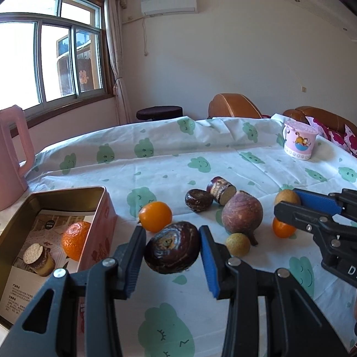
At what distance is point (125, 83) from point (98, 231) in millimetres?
2619

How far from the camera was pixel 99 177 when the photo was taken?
1.010ft

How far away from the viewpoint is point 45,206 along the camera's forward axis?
20.7 centimetres

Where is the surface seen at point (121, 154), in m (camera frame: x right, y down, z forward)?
(-0.130, -0.055, 0.366)

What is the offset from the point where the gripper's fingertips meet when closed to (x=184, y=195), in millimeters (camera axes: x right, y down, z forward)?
(14, -17, 125)

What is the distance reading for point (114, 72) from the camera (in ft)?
5.939

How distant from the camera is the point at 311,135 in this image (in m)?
0.318

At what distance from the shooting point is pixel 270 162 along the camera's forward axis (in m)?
0.345

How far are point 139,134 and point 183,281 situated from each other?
332 mm

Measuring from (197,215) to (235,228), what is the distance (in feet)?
0.209

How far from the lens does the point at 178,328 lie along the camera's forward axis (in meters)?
0.098

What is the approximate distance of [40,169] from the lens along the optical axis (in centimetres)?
32.3

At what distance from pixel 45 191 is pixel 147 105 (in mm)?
2459

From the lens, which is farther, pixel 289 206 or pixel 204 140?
pixel 204 140

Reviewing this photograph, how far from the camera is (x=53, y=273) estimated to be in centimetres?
5.6

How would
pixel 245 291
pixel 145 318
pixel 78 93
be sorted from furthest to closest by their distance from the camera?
pixel 78 93 > pixel 145 318 > pixel 245 291

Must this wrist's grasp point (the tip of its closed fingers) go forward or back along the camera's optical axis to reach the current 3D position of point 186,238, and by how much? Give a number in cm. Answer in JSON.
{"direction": "back", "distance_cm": 2.3}

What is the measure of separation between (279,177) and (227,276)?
279 millimetres

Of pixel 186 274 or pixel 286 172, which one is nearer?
pixel 186 274

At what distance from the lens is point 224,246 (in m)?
0.094

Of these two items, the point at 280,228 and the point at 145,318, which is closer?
the point at 145,318

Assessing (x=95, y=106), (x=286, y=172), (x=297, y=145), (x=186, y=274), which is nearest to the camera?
(x=186, y=274)

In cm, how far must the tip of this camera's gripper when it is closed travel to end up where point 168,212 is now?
6.5

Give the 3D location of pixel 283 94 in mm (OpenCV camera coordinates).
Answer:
(1682, -1355, 2055)

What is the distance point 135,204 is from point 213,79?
97.06 inches

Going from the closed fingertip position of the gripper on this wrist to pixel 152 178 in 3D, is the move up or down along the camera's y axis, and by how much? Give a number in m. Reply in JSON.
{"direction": "up", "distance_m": 0.041}

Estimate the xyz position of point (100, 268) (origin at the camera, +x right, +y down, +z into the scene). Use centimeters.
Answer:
(-3.8, 4.4, 6.8)
